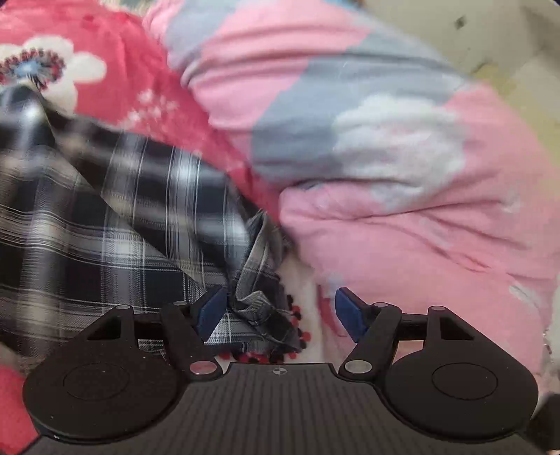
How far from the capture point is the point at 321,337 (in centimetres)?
24.3

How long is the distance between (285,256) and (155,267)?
0.484 feet

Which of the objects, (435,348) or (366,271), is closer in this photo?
(435,348)

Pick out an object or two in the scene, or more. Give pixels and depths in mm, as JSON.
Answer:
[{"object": "pink quilt", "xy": [403, 227], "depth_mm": 228}, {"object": "red floral blanket", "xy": [116, 80], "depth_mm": 255}, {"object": "plaid shirt", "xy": [116, 224], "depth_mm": 166}]

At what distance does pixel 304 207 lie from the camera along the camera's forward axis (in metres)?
0.29

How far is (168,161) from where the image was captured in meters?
0.24

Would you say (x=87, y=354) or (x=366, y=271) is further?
(x=366, y=271)

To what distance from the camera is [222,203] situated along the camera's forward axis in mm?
245

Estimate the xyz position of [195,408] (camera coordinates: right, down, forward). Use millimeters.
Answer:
(-19, 40, 46)

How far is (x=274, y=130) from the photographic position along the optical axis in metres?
0.25

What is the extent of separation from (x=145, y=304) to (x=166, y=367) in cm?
11.2

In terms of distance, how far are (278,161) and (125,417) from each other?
272 mm

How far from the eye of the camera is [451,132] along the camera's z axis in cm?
18.1

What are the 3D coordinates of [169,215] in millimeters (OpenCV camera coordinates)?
(-96, -14, 210)

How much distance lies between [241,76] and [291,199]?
155mm

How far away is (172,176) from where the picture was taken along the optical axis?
0.23 m

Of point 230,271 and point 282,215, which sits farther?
point 282,215

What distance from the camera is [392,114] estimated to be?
0.19m
